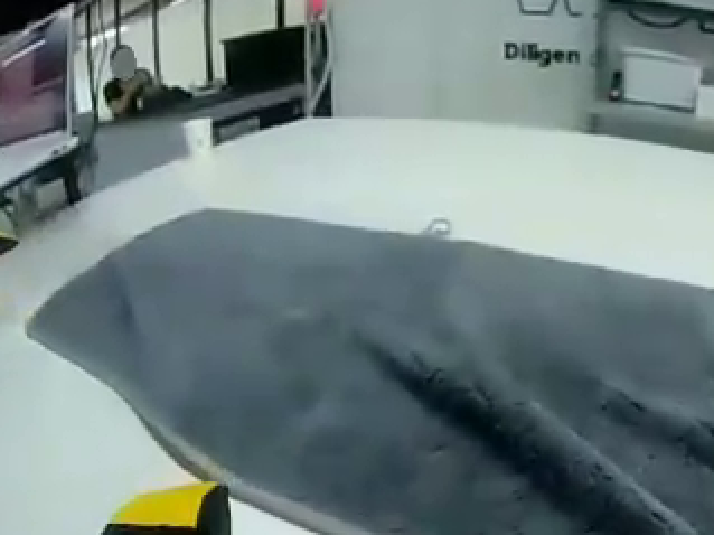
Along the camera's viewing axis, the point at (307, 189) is 71 centimeters out.
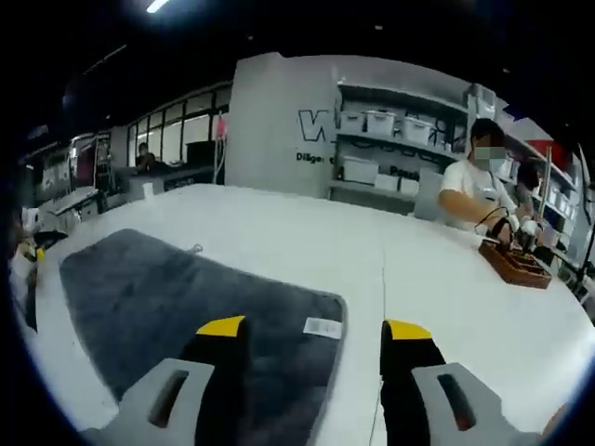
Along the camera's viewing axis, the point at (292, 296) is 31 centimeters out.
